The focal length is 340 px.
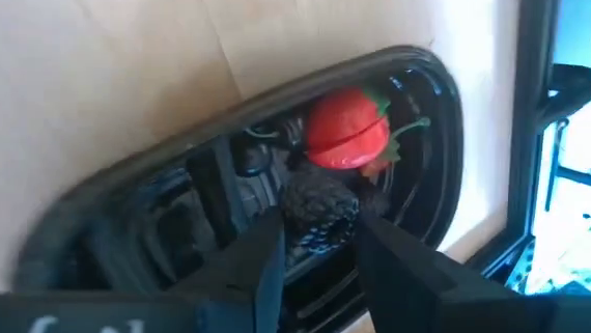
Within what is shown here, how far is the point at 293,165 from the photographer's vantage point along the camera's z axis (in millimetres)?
188

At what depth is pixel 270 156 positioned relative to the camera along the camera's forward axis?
176 mm

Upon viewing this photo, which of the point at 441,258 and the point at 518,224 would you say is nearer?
the point at 441,258

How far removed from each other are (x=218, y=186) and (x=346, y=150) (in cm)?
6.7

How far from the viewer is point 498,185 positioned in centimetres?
33.9

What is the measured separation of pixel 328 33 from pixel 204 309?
179 mm

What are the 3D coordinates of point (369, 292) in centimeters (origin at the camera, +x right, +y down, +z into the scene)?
(2.0, 3.4, 9.1)

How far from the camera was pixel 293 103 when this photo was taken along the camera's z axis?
13.5 centimetres

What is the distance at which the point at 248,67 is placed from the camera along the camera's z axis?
17.2 centimetres

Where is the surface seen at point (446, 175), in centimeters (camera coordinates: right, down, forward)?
(9.6, 0.6, 21.4)

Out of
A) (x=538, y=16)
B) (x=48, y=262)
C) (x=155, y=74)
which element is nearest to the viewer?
(x=48, y=262)

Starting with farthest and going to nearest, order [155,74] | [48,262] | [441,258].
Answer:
[155,74]
[48,262]
[441,258]

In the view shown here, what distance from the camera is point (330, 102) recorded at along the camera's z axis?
0.547ft

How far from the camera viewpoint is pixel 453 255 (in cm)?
33.9

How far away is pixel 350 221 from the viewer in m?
0.100

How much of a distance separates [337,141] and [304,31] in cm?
6.3

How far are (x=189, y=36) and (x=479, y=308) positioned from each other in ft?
0.501

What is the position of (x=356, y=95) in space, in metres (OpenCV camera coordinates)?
(0.030, -0.035, 0.165)

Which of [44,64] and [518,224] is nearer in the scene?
[44,64]

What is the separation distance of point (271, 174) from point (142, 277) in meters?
0.085

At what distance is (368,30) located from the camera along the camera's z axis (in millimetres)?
202

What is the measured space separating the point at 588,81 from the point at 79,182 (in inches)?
15.73

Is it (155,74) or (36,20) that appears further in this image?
(155,74)
